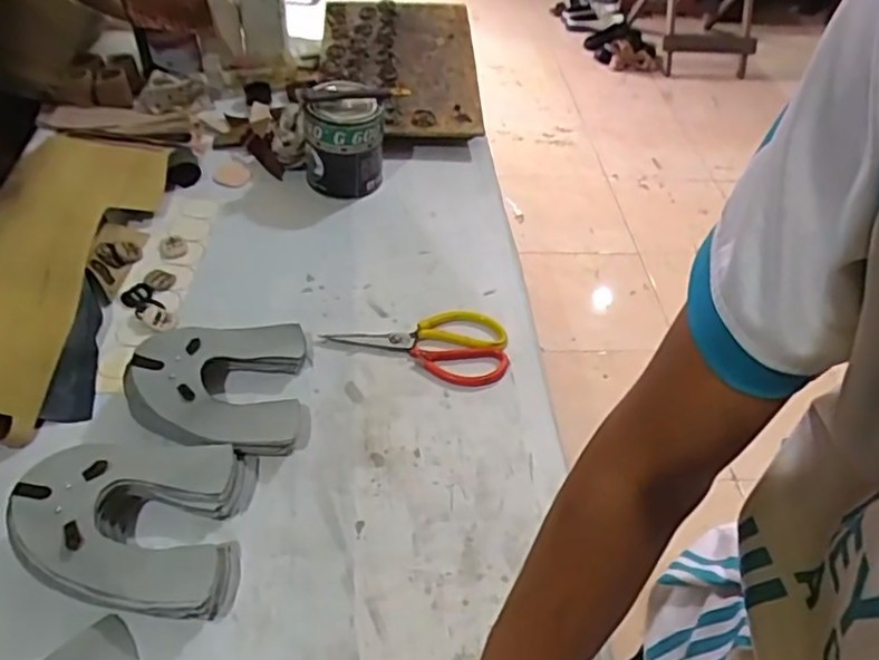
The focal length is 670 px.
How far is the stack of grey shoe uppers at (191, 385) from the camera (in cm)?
68.6
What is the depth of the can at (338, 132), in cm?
94.2
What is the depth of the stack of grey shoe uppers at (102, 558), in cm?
57.4
